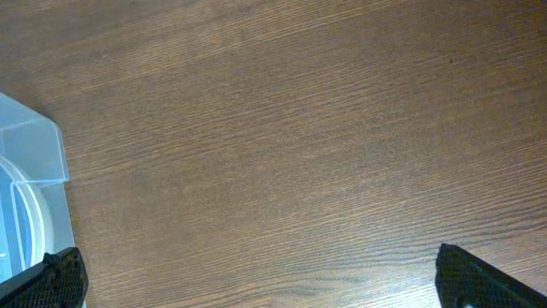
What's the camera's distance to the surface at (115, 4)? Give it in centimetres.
38.9 cm
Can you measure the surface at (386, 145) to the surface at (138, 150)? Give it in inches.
10.4 in
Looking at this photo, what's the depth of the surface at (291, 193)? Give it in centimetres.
36.8 cm
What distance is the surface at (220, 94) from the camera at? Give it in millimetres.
379 mm
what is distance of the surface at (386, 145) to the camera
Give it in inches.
14.8 in
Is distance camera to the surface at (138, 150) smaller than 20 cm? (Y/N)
N
